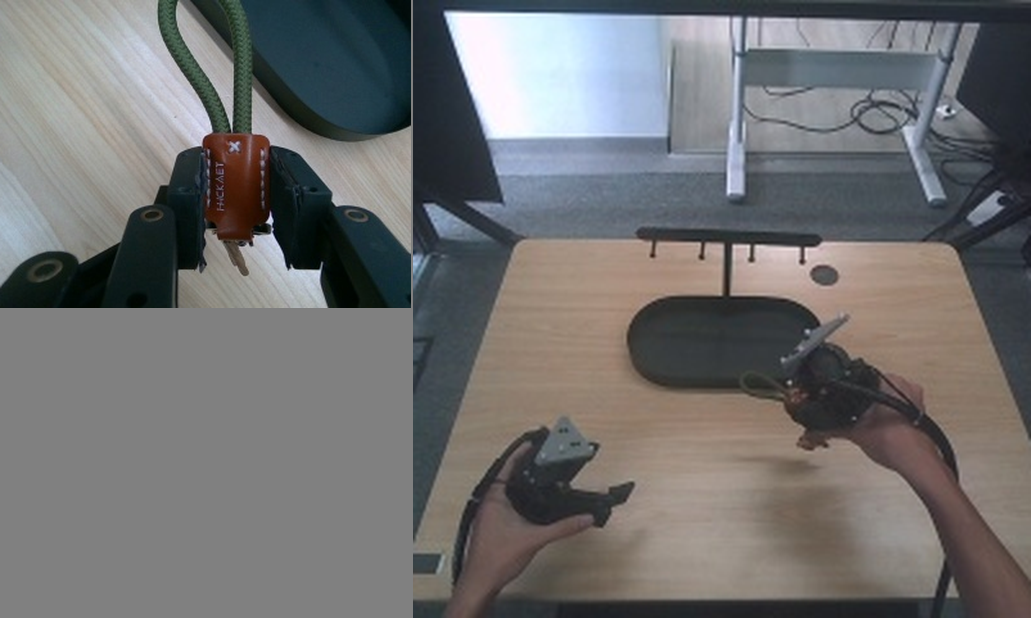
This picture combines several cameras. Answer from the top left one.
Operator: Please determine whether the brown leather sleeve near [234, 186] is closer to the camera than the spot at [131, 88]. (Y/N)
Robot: Y.
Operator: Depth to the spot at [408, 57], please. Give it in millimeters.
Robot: 244 mm or so.
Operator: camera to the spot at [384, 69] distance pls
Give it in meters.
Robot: Close to 0.241 m.
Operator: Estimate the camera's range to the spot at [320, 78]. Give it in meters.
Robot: Around 0.235 m.
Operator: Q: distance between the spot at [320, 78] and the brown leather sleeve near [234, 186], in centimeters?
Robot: 19.0 cm
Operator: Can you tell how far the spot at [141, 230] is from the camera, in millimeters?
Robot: Its depth is about 64 mm.
